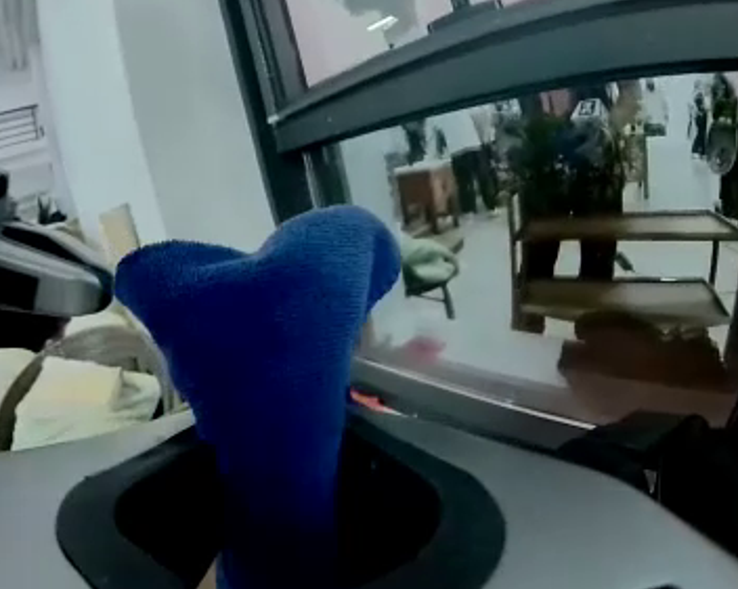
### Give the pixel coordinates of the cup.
not in view

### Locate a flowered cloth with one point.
no flowered cloth in this image

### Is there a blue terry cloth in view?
yes

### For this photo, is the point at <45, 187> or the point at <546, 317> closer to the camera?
point at <546, 317>

